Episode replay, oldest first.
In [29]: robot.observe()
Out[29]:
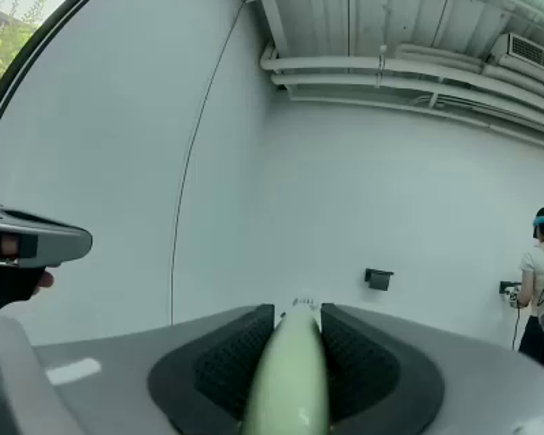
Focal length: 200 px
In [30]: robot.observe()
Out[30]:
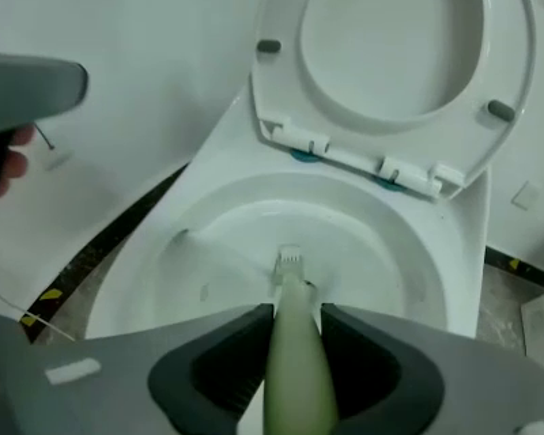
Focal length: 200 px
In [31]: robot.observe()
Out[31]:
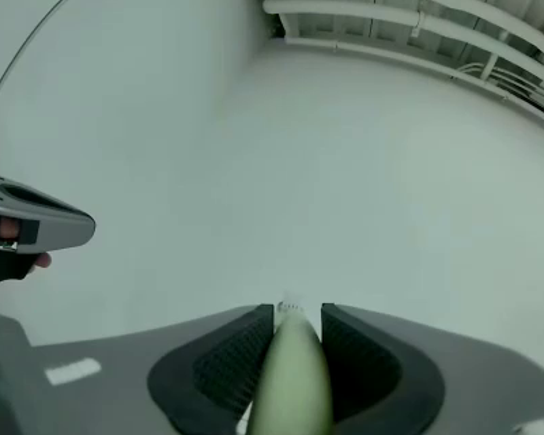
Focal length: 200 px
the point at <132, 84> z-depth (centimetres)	56
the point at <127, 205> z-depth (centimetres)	71
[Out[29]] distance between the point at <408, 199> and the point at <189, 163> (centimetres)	150
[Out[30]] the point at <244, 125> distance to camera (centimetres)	32
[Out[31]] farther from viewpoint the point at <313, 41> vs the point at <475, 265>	point at <313, 41>
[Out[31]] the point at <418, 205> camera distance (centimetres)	68
